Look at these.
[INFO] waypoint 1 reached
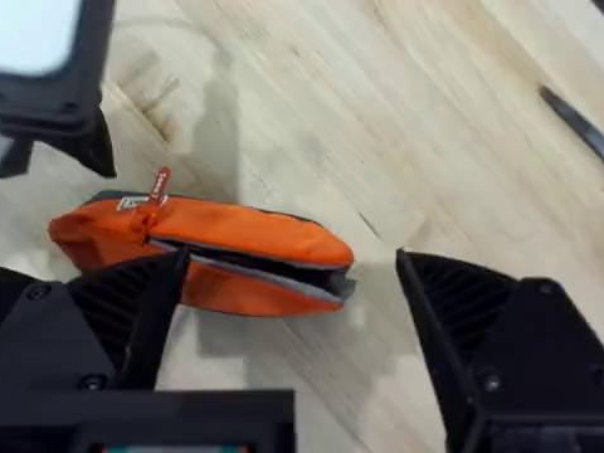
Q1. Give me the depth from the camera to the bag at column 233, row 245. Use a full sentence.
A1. The bag at column 233, row 245 has a depth from the camera of 31.4 centimeters.

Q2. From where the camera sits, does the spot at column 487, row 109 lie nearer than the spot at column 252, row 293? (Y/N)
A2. N

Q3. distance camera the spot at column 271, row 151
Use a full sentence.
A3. From the look of it, the spot at column 271, row 151 is 42.1 centimeters from the camera.

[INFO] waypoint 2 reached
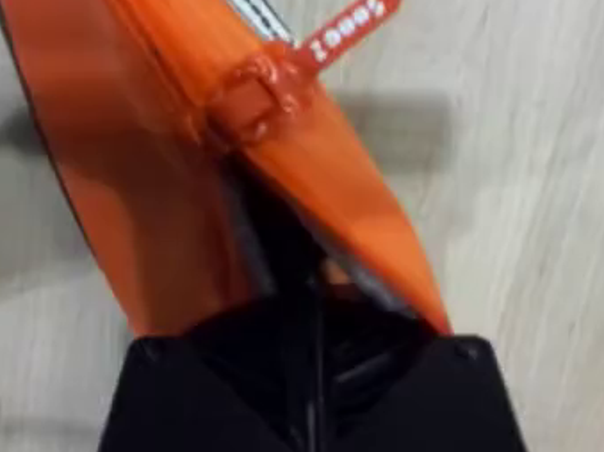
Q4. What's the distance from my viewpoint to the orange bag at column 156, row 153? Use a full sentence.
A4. The orange bag at column 156, row 153 appears at a camera distance of 19.4 centimeters.

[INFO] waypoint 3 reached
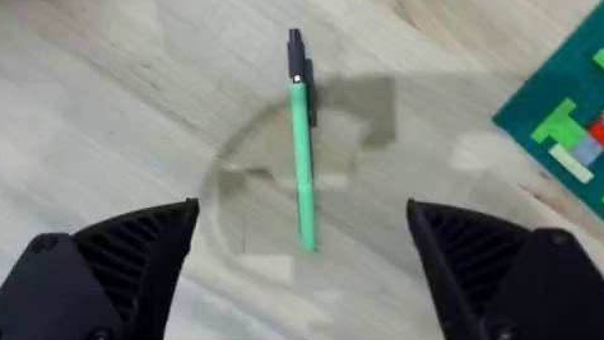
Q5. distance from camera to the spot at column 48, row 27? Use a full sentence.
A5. In this image, the depth of the spot at column 48, row 27 is roughly 30.2 centimeters.

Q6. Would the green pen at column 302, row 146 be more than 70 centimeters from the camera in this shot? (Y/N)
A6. N

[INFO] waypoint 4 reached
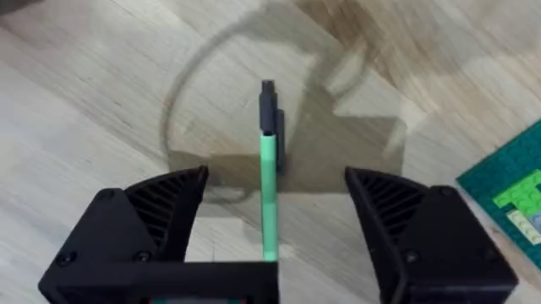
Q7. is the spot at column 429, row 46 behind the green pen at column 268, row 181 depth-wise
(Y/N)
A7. N

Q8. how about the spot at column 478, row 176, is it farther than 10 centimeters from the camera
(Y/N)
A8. Y

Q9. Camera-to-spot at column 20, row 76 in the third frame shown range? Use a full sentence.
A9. The estimated depth of the spot at column 20, row 76 in the third frame shown from the camera is 30.8 centimeters.

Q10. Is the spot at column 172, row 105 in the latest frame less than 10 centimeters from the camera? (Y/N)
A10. N

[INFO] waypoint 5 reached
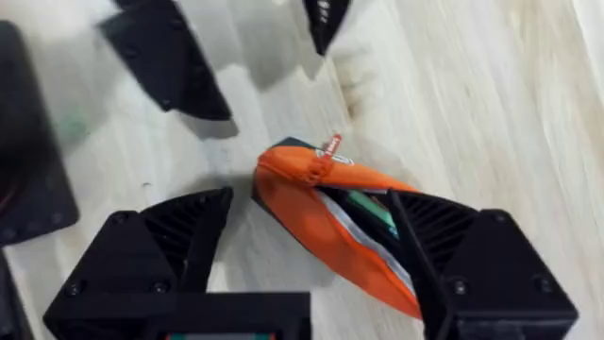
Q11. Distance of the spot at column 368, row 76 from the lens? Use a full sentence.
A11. The spot at column 368, row 76 lies at roughly 38.6 centimeters from the camera.

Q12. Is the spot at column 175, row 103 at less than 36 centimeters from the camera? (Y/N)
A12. Y

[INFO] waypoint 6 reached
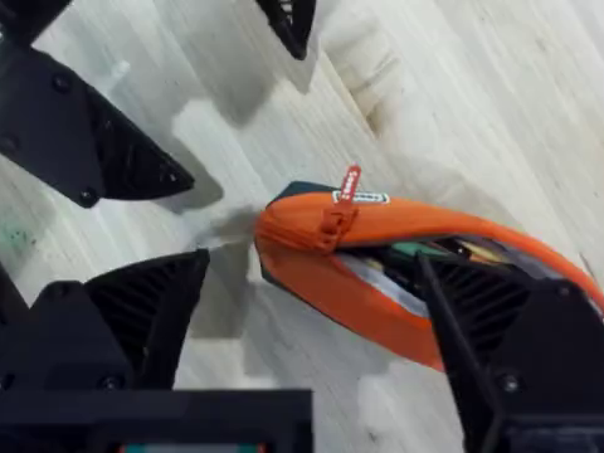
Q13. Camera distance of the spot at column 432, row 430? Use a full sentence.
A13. The distance between the lens and the spot at column 432, row 430 is 35.7 centimeters.

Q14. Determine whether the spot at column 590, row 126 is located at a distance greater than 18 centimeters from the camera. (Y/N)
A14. Y

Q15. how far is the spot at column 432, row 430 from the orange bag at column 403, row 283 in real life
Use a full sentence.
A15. From the orange bag at column 403, row 283 to the spot at column 432, row 430 it is 16.4 centimeters.

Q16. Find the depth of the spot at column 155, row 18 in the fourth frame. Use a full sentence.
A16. Along the camera's viewing axis, the spot at column 155, row 18 in the fourth frame is 18.0 centimeters out.

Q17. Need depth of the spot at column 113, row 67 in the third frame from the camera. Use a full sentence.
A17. From where the picture was taken, the spot at column 113, row 67 in the third frame is about 30.5 centimeters away.

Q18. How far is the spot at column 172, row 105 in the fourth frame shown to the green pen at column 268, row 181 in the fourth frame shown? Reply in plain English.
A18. Straight-line distance, the spot at column 172, row 105 in the fourth frame shown to the green pen at column 268, row 181 in the fourth frame shown: 7.9 centimeters.

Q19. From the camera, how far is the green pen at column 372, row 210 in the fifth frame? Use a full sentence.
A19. From where the picture was taken, the green pen at column 372, row 210 in the fifth frame is about 31.4 centimeters away.

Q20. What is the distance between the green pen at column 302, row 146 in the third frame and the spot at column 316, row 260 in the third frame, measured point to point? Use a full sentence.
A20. A straight line from the green pen at column 302, row 146 in the third frame to the spot at column 316, row 260 in the third frame would be 8.2 centimeters long.

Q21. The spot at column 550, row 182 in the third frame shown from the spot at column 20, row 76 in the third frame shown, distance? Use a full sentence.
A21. The vector from the spot at column 550, row 182 in the third frame shown to the spot at column 20, row 76 in the third frame shown has a length of 35.9 centimeters.

